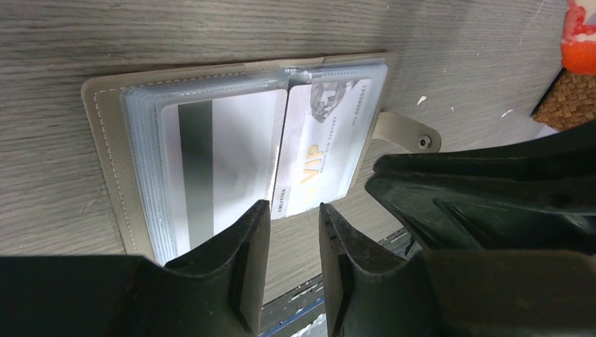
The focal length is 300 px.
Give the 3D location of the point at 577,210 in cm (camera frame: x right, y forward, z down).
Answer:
(10.7, 11.4, 1.5)

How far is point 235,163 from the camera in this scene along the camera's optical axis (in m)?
0.14

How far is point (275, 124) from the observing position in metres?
0.14

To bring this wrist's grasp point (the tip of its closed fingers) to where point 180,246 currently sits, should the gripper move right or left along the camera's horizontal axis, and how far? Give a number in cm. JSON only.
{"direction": "left", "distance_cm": 5.5}

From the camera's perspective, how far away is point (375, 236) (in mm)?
357

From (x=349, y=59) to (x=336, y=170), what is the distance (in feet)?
0.23

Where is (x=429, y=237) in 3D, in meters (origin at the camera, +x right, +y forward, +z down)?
(0.071, 0.163, 0.036)

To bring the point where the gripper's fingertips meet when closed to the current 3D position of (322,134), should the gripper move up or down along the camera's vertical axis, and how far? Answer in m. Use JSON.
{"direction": "up", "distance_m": 0.038}

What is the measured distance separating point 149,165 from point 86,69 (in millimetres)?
39

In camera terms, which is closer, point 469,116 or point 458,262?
point 458,262

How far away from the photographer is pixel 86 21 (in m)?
0.09

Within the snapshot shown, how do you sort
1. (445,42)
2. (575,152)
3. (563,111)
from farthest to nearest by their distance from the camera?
(563,111), (445,42), (575,152)

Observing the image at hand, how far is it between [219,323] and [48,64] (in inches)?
3.53

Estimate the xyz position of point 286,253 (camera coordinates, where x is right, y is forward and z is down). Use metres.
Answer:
(-0.009, 0.248, 0.068)

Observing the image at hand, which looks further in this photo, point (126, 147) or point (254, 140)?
point (254, 140)

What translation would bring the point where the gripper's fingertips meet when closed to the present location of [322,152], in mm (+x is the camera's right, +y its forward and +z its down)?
(17, 29, -28)

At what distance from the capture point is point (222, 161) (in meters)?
0.13

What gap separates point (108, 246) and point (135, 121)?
0.217ft

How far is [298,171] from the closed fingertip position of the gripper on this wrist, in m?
0.03

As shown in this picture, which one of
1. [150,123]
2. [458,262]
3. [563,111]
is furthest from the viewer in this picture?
[563,111]

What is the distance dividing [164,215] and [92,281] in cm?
10.5

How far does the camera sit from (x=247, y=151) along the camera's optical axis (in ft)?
0.45

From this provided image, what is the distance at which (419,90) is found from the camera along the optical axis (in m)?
0.23

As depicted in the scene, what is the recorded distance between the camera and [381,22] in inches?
6.35

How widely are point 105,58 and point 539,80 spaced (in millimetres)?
487

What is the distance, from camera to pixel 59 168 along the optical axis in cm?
10.7

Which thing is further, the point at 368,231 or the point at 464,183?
the point at 368,231
